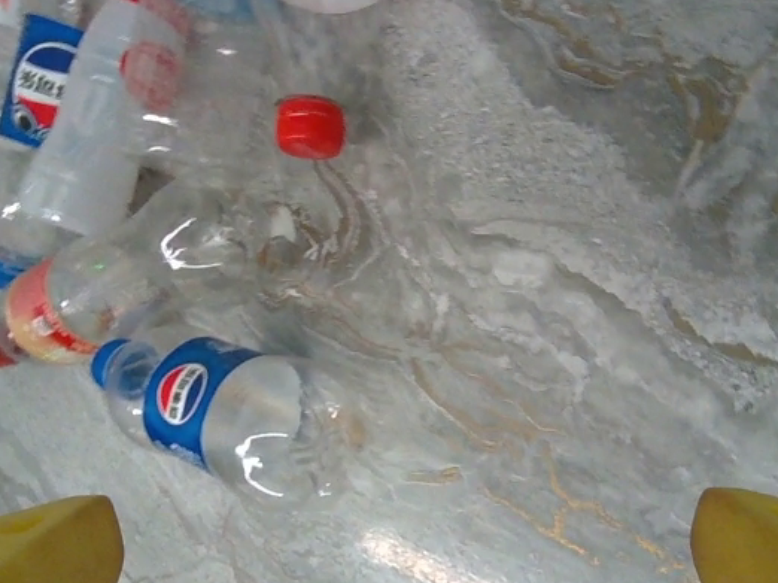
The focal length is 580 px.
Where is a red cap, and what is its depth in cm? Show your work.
Position in the image: (312, 123)
Edge pixels: (276, 127), (345, 127)
Span in pixels = 345 - 276 = 69 px
Real span ≈ 2.9 cm
Distance = focal length * real span / span in pixels = 580 * 2.9 / 69 = 24.4 cm
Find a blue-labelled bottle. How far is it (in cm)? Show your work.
Position in the image: (266, 421)
Edge pixels: (204, 468), (244, 348)
Span in pixels = sqrt((244 - 204)^2 + (468 - 348)^2) = 126 px
Real span ≈ 5.1 cm
Distance = focal length * real span / span in pixels = 580 * 5.1 / 126 = 23.5 cm
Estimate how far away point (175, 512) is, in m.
0.323
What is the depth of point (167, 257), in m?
0.262
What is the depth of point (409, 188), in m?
0.263
